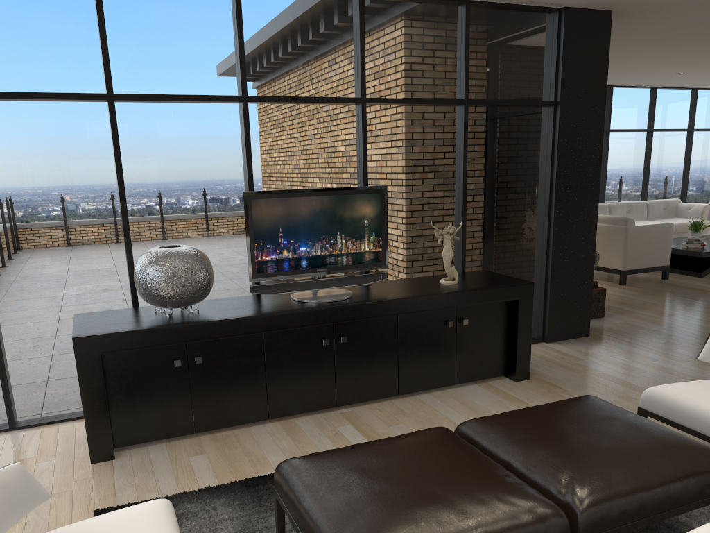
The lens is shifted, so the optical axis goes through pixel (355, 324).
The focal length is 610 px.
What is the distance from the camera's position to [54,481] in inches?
128

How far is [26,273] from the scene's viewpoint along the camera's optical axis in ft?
12.5

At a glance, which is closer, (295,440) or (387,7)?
(295,440)

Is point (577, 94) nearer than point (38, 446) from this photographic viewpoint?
No

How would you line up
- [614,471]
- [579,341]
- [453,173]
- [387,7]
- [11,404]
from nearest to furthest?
[614,471]
[11,404]
[387,7]
[453,173]
[579,341]

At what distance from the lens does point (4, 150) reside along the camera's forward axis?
3.62 m

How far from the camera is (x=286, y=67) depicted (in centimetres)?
414

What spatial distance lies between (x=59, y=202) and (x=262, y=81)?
1521mm

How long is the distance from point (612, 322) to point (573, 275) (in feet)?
3.36

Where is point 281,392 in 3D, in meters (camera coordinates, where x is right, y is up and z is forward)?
(-0.47, -0.43, 3.90)

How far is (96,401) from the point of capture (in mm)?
3377

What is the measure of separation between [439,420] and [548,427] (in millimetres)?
1336

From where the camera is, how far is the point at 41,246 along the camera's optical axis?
3.81 metres

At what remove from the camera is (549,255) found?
5.29 meters

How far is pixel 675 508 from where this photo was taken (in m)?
2.28

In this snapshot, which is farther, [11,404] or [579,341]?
[579,341]

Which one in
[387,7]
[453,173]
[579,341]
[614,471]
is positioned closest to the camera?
[614,471]

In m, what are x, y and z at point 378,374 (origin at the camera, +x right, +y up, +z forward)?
(0.16, -0.33, 4.15)

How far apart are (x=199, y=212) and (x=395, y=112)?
1.62 metres

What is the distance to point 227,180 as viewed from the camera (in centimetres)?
416

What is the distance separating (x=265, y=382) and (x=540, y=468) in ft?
6.49

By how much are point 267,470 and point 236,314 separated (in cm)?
96

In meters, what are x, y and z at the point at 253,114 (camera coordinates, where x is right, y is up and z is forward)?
(-0.69, 1.42, 4.13)
